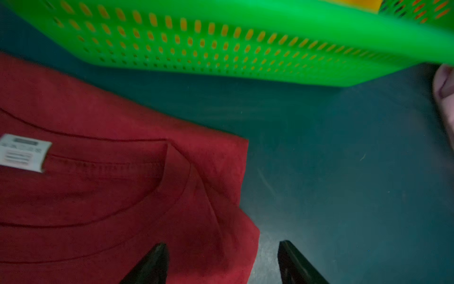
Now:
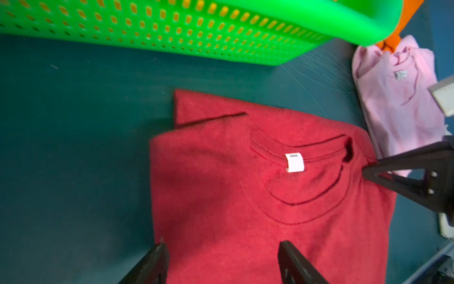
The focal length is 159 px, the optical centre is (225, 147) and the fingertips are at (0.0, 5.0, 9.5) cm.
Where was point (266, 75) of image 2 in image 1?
[334, 96]
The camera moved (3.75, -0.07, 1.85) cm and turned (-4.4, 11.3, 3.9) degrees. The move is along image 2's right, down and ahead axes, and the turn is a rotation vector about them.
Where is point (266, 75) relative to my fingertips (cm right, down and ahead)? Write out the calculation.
In image 1: (334, 96)
Lens distortion: small
With the camera's turn undone = (334, 96) rotated by (4.4, -11.3, -3.9) degrees = (292, 82)
Parallax in x = 292 − 266 = 26 px
Pixels from centre = 292 − 225 = 67 px
Depth = (focal length × move right − pixels from centre × move ahead) / parallax = (159 × 3.75 − 67 × 1.85) / 26 = (596.25 − 123.95) / 26 = 472.3 / 26 = 18.2 cm
Right of the camera ≈ 4.8 cm
Down from the camera ≈ -7.7 cm
Offset = (right, down, depth) − fingertips = (4.8, -7.7, 18.2) − (0.0, 5.0, 9.5) = (4.8, -12.7, 8.7) cm
If I closed now, would that point be between the fingertips? no
